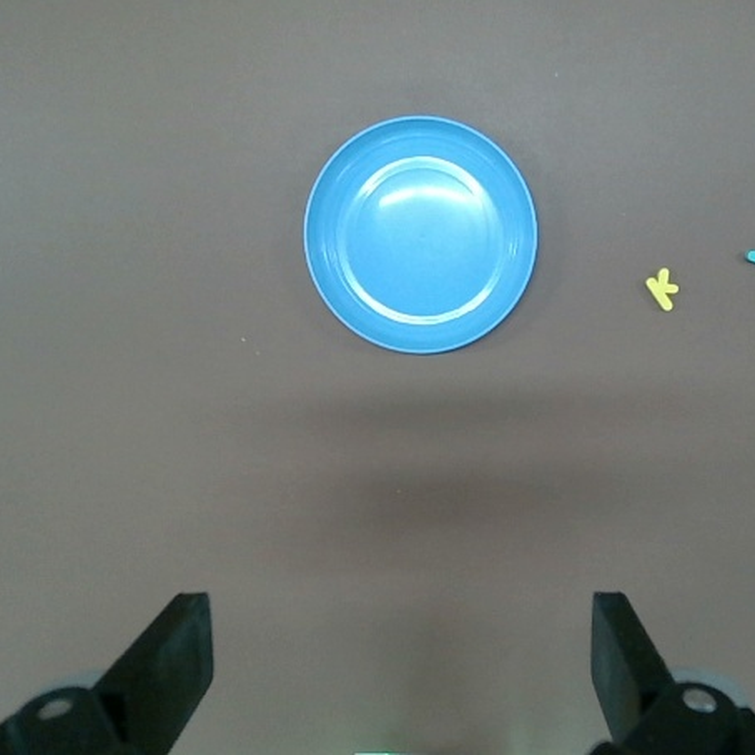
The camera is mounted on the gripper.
1. Is the fingertip distance to the blue plate at (x=419, y=233) shorter than 0.2 meters?
No
